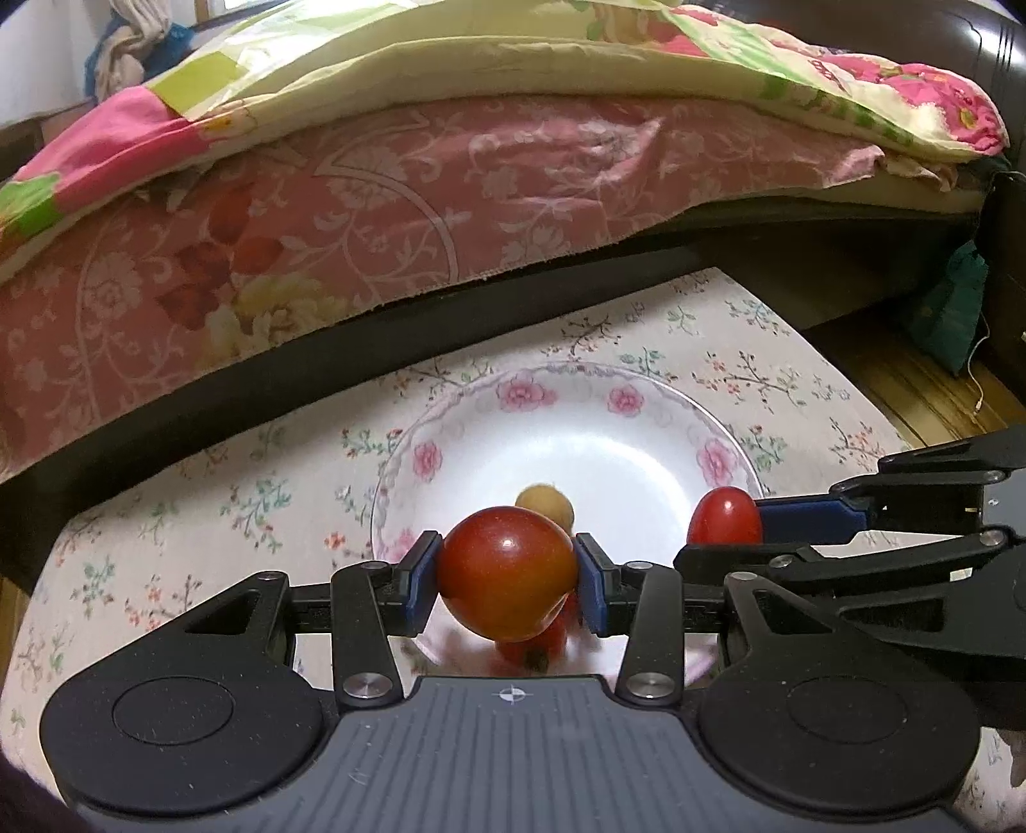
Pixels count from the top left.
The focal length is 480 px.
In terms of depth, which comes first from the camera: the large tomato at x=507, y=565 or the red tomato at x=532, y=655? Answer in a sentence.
Between the large tomato at x=507, y=565 and the red tomato at x=532, y=655, the one that comes first in depth is the large tomato.
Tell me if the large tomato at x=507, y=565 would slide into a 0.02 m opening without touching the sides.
no
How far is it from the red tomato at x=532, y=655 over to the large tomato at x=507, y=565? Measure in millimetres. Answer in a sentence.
The segment joining the red tomato at x=532, y=655 and the large tomato at x=507, y=565 has a length of 68 mm.
